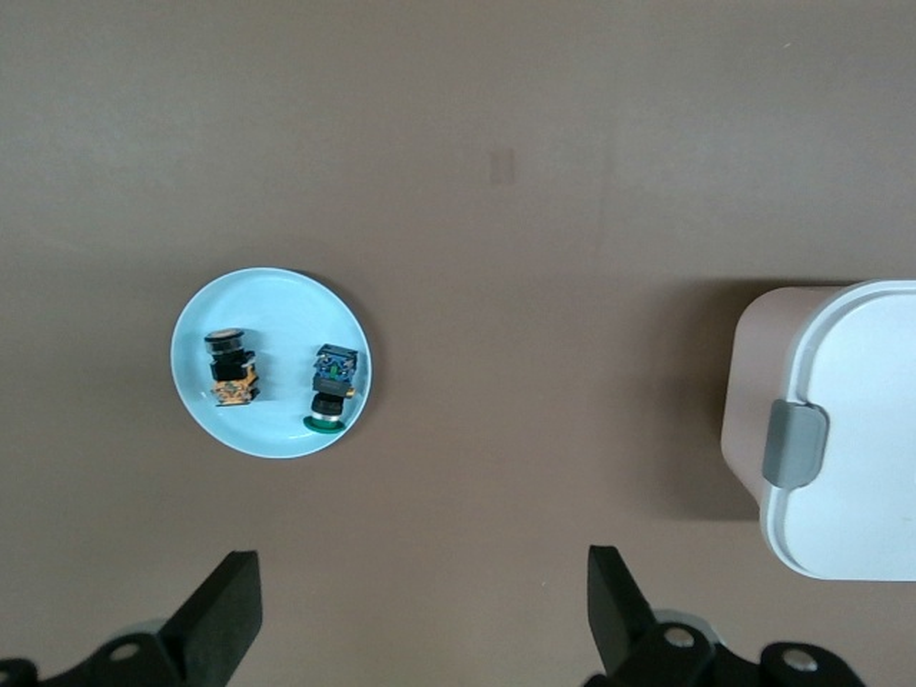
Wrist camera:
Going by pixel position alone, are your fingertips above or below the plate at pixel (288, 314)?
below

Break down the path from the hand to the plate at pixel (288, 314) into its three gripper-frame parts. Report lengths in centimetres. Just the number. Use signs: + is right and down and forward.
[-15.3, -6.4, 35.9]

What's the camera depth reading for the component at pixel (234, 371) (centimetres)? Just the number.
49.9

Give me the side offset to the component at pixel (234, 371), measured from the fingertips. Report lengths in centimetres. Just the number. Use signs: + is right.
-19.6

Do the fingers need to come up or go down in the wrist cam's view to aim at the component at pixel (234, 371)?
up

